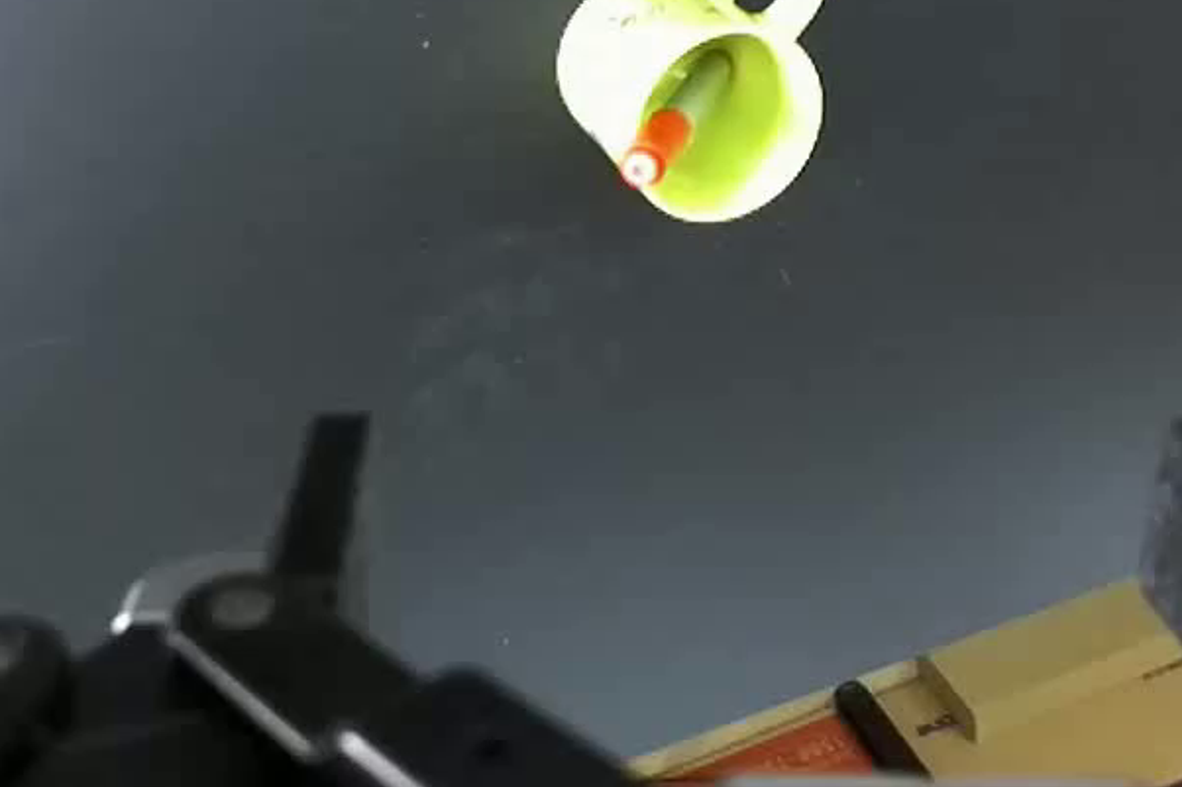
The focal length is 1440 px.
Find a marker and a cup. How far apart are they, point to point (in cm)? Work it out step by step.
Marker: pixel (668, 142), depth ≈ 57.3 cm
Cup: pixel (623, 55), depth ≈ 60.4 cm
Difference in the image plane ≈ 4.3 cm
Depth difference = 60.4 - 57.3 = 3.1 cm
Distance = √(difference in the image plane² + depth difference²) = √(4.3² + 3.1²) = 5.3 cm
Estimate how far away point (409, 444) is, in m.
0.739
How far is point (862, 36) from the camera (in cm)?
70.9
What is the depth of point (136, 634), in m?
0.120
